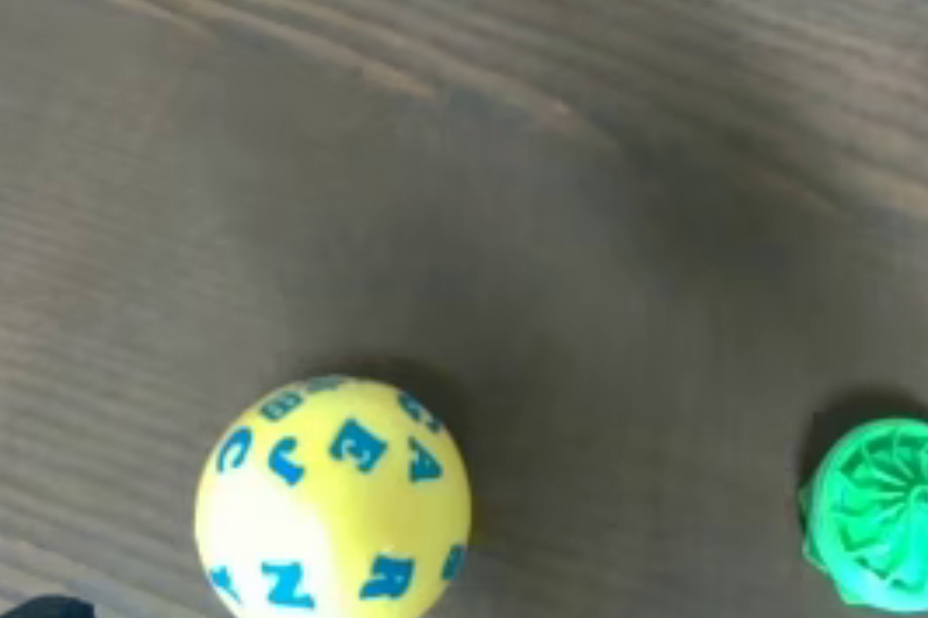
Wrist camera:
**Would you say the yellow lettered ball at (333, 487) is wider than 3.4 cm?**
yes

